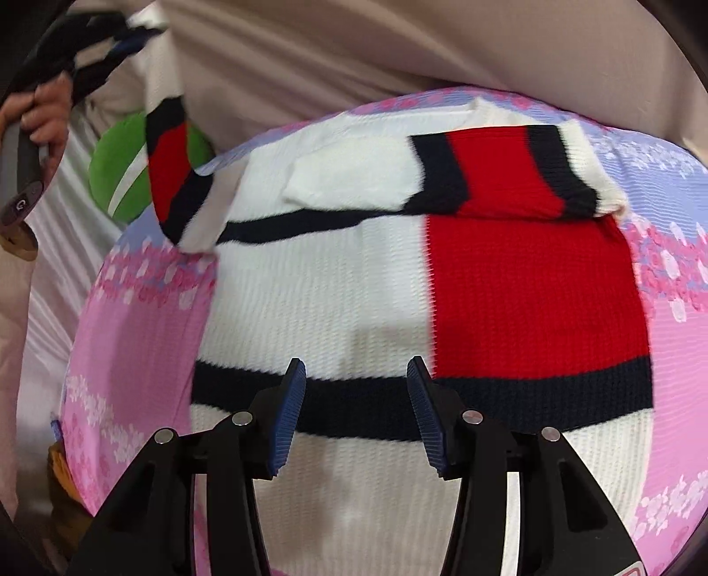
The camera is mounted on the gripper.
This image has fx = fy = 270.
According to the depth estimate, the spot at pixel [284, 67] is 34 cm from the camera.
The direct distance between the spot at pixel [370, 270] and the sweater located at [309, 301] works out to 6 cm.
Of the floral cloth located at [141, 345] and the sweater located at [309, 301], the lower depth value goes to the sweater.
